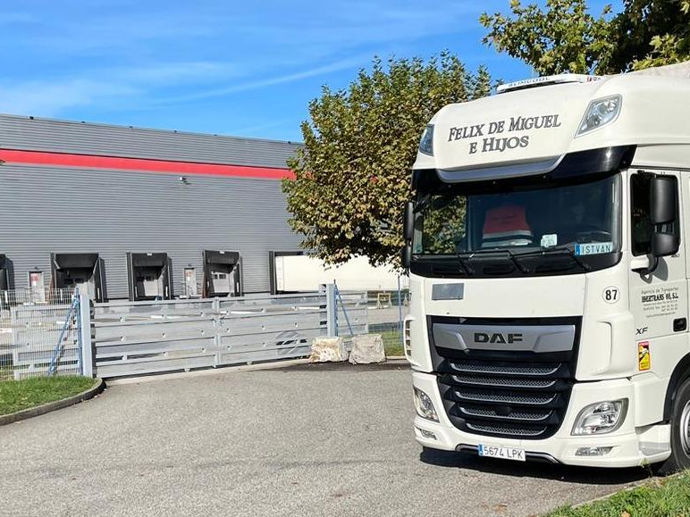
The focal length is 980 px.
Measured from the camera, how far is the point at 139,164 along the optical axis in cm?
5387

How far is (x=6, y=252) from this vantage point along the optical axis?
4802cm

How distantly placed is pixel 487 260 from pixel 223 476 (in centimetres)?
336

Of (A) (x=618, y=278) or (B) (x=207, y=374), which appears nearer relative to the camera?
(A) (x=618, y=278)

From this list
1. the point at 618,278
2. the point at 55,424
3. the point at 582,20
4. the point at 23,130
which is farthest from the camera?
the point at 23,130

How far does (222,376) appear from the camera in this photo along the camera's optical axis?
2019cm

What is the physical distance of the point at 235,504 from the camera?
8073 mm

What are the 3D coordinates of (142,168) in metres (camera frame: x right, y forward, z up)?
(-10.99, 53.91, 4.81)

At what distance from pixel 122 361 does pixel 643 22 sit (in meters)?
12.0

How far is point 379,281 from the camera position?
5289 centimetres

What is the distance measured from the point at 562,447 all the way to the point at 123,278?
46253 millimetres

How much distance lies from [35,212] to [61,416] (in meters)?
36.9

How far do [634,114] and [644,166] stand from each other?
42 cm

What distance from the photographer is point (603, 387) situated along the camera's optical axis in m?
7.77

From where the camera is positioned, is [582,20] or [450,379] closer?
[450,379]

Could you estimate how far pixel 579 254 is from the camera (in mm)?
7838

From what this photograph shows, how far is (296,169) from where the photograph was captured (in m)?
31.9

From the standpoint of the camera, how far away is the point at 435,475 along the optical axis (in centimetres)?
906

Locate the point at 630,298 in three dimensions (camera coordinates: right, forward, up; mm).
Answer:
(2258, 7721, -325)

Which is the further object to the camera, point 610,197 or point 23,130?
point 23,130

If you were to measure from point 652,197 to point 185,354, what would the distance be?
14861 millimetres

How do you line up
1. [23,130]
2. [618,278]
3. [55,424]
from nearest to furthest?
[618,278] → [55,424] → [23,130]

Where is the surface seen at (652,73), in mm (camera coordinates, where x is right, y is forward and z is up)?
(2829, 9213, 1685)
